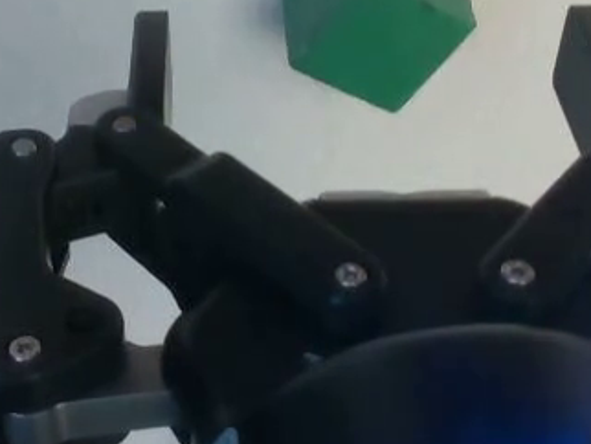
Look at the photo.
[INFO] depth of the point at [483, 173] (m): 0.53
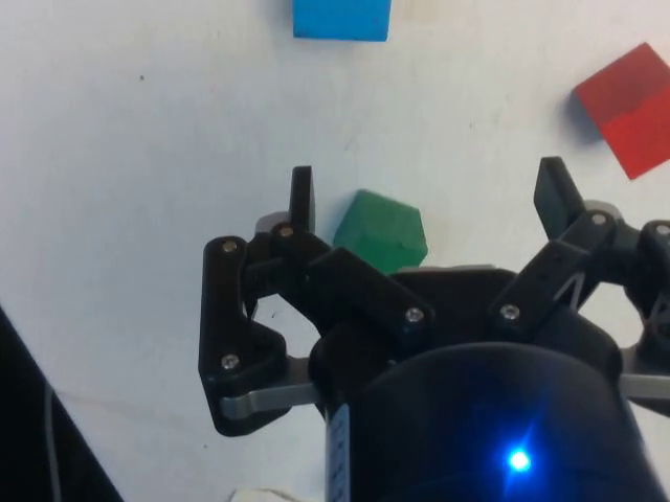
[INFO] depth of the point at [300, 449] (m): 0.68
